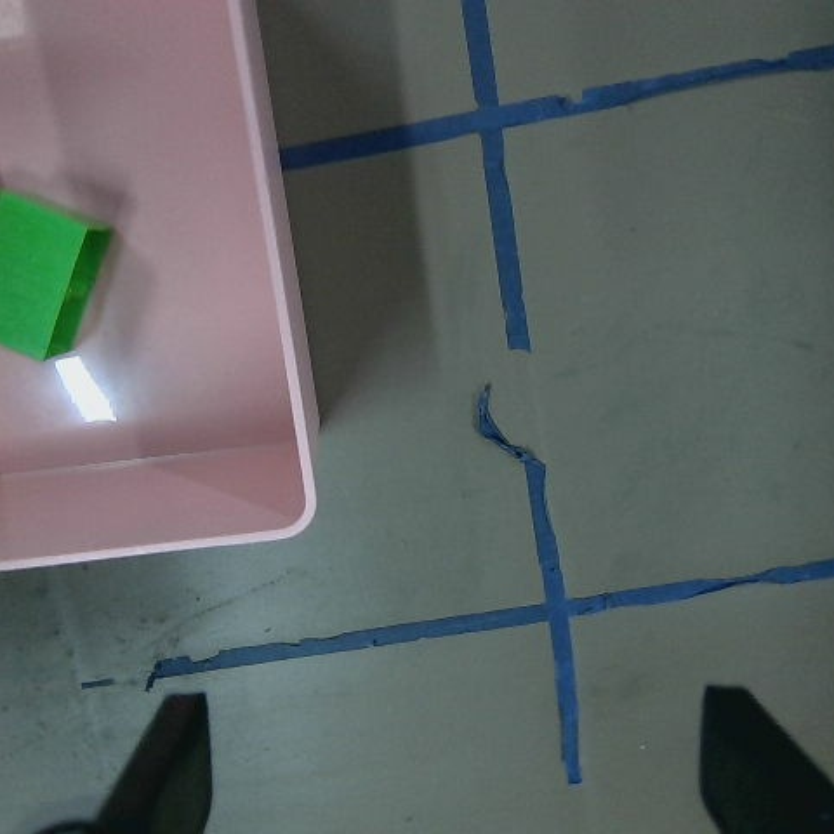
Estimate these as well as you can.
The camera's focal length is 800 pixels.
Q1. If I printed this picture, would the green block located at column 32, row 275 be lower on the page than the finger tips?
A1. No.

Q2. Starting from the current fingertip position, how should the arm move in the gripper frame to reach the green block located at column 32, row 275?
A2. Relative to the gripper's fingertips, the green block located at column 32, row 275 is positioned 0.166 m left, 0.102 m up and 0.192 m forward.

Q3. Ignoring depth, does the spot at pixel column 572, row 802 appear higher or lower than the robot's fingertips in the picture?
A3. The spot at pixel column 572, row 802 is lower in the picture.

